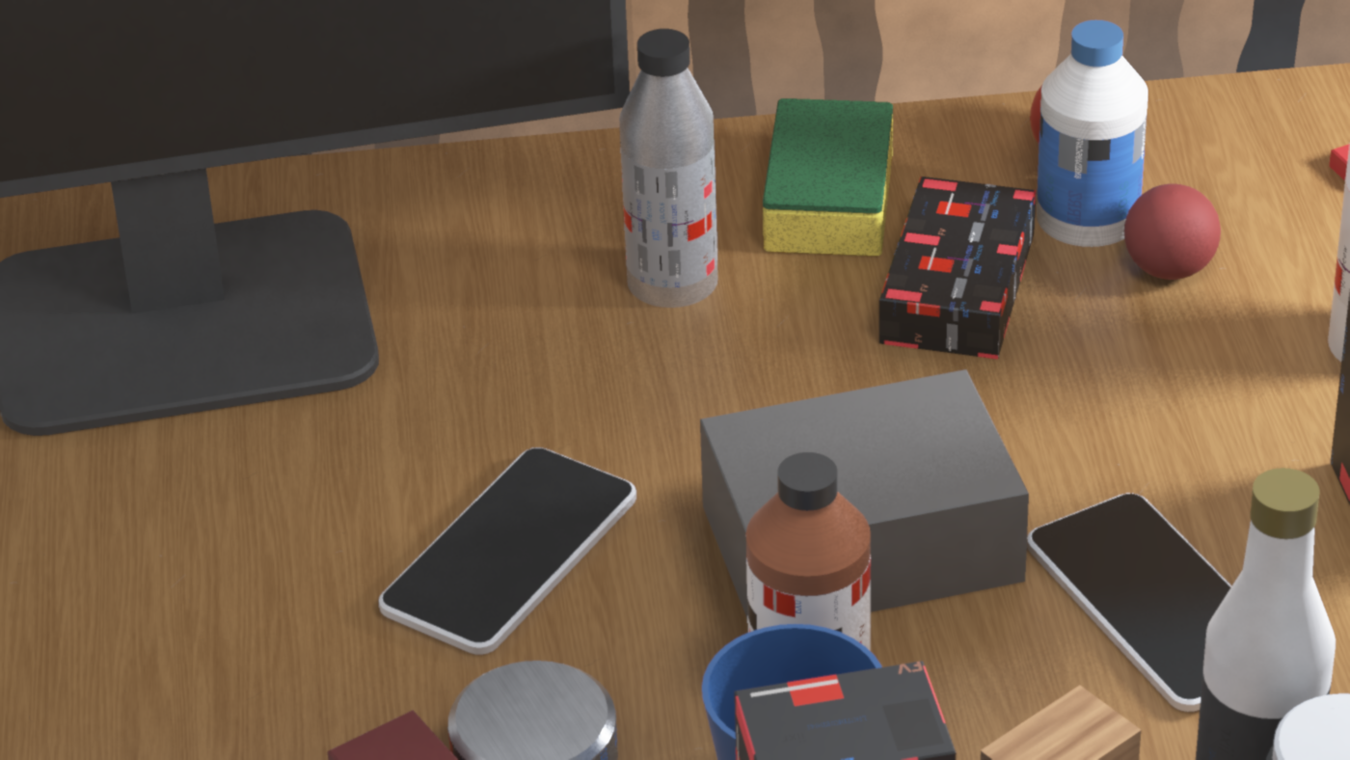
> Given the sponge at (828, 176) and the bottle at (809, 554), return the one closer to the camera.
The bottle
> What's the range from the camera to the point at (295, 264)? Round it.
7 feet
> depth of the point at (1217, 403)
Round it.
7 feet
